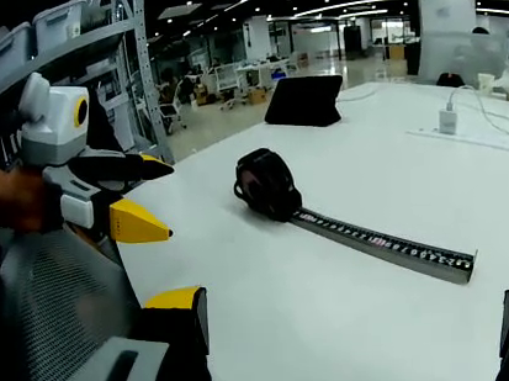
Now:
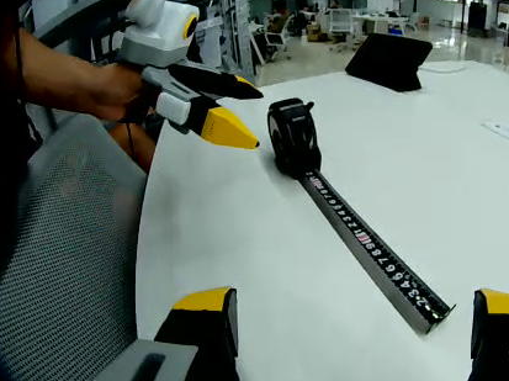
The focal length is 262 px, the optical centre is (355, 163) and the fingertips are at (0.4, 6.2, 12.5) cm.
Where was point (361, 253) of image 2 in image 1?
[384, 253]
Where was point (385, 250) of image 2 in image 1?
[401, 242]
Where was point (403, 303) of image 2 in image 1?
[437, 270]
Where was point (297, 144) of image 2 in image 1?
[280, 188]
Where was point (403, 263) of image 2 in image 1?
[421, 244]
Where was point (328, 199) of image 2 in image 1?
[327, 226]
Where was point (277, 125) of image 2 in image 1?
[255, 175]
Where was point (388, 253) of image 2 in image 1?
[405, 243]
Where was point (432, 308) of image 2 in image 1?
[462, 261]
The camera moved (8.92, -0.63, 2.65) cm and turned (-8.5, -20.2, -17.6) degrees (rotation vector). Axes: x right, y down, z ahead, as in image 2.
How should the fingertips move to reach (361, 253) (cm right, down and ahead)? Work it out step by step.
Same point in image 1: (384, 253)
Lens distortion: small
Corrected for the turn = (384, 253) rotated by (8.5, 20.2, 17.6) degrees = (455, 237)
Disparity in x = 455 − 361 = 94 px
Pixels from centre = 455 − 355 = 100 px
Depth = (focal length × move right − pixels from centre × move ahead) ÷ disparity = (262 × 8.92 − 100 × 2.65) ÷ 94 = (2337.04 − 265) ÷ 94 = 2072.04 ÷ 94 = 22.0 cm
Right of the camera ≈ 0.5 cm
Down from the camera ≈ 7.9 cm
From the fingertips = (right, down, depth) − fingertips = (0.5, 7.9, 22.0) − (0.4, 6.2, 12.5) = (0.1, 1.7, 9.5) cm
Between the fingers? no
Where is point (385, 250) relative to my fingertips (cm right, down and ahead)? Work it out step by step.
Same point in image 1: (401, 242)
Lens distortion: small
Corrected for the turn = (401, 242) rotated by (8.5, 20.2, 17.6) degrees = (478, 234)
Disparity in x = 478 − 385 = 93 px
Pixels from centre = 478 − 355 = 123 px
Depth = (focal length × move right − pixels from centre × move ahead) ÷ disparity = (262 × 8.92 − 123 × 2.65) ÷ 93 = (2337.04 − 325.95) ÷ 93 = 2011.09 ÷ 93 = 21.6 cm
Right of the camera ≈ 2.5 cm
Down from the camera ≈ 7.5 cm
From the fingertips = (right, down, depth) − fingertips = (2.5, 7.5, 21.6) − (0.4, 6.2, 12.5) = (2.1, 1.3, 9.1) cm
Between the fingers? no
